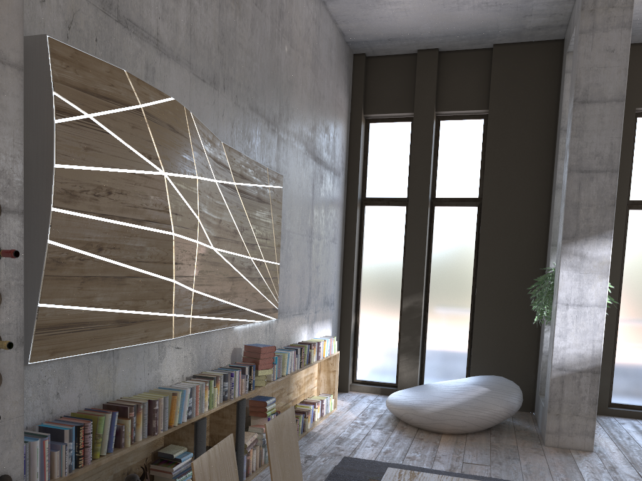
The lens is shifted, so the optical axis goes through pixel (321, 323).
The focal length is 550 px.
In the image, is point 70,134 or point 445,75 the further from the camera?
point 445,75

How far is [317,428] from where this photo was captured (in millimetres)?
6542

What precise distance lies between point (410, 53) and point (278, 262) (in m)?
4.40

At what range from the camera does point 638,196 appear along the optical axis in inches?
303

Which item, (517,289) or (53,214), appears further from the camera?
(517,289)

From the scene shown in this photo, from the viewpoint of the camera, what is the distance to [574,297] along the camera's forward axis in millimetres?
6025

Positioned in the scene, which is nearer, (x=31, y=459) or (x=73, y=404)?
(x=31, y=459)

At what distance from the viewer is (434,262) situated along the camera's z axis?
8399mm

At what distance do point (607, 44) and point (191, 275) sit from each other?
5.07 meters

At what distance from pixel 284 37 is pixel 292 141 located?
1011 mm

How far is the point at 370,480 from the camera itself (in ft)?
15.9

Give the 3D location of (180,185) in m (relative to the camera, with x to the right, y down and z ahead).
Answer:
(-0.86, -0.84, 3.37)

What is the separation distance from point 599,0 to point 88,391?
6.24m

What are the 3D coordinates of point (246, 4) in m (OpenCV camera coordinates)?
(-0.65, -2.75, 4.74)

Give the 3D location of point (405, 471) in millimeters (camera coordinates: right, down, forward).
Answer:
(412, 724, 2685)

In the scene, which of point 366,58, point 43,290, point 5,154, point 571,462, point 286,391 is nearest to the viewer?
point 5,154

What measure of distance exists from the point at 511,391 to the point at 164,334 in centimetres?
453

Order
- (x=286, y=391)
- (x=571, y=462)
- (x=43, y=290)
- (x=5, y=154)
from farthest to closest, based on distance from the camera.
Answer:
(x=286, y=391) → (x=571, y=462) → (x=43, y=290) → (x=5, y=154)

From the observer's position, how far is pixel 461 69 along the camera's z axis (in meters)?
7.90

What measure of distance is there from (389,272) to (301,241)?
2.43m

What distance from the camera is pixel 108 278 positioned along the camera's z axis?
2994 millimetres

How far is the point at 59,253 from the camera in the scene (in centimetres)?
264

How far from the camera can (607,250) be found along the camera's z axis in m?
5.90
